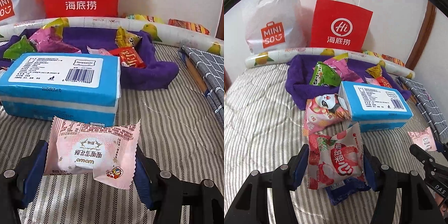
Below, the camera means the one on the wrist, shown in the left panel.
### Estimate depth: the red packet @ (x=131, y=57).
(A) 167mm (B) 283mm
B

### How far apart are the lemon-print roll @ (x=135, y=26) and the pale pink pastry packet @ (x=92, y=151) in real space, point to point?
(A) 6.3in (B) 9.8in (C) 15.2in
C

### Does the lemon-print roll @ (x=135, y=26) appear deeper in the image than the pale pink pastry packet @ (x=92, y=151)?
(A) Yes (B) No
A

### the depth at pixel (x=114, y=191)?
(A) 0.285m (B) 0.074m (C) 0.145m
C

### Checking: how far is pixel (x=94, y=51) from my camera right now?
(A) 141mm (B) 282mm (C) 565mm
B

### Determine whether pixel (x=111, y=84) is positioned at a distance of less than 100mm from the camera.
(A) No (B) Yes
A

